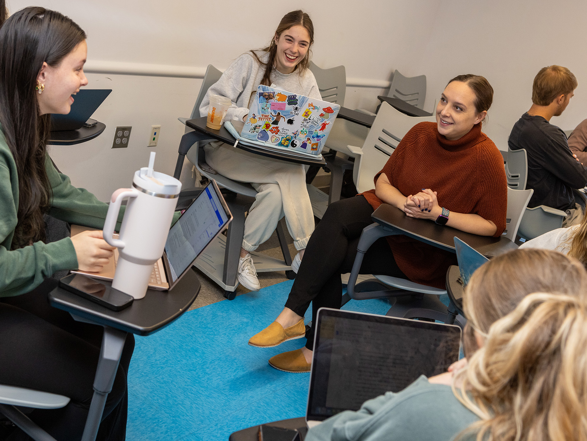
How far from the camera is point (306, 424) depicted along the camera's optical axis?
89 centimetres

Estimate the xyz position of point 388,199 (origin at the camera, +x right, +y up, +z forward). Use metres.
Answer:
(0.40, 0.09, 2.10)

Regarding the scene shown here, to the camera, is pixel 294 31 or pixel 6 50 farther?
pixel 294 31

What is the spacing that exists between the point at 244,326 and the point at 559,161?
6.96 ft

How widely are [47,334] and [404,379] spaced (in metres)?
0.75

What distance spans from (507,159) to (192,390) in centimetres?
231

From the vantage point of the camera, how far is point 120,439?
124 centimetres

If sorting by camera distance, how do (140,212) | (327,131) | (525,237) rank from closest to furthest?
(140,212) → (327,131) → (525,237)

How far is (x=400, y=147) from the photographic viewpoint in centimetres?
223

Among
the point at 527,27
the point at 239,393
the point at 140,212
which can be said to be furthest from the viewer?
the point at 527,27

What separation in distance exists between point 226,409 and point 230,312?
62 cm

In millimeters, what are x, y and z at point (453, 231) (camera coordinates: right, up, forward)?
(607, -42, 1860)

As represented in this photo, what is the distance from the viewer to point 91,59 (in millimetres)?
2496

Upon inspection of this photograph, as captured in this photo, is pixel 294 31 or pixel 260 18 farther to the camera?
pixel 260 18

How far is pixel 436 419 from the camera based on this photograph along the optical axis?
0.62 meters

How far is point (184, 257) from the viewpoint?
1.03 metres

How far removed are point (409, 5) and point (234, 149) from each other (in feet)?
9.90

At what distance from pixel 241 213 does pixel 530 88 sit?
3358 millimetres

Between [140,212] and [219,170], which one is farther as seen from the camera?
[219,170]

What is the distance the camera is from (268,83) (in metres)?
2.60

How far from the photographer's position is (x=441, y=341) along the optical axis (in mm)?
923

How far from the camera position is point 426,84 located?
5121 millimetres

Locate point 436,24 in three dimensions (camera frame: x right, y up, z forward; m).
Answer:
(1.46, 2.00, 5.02)
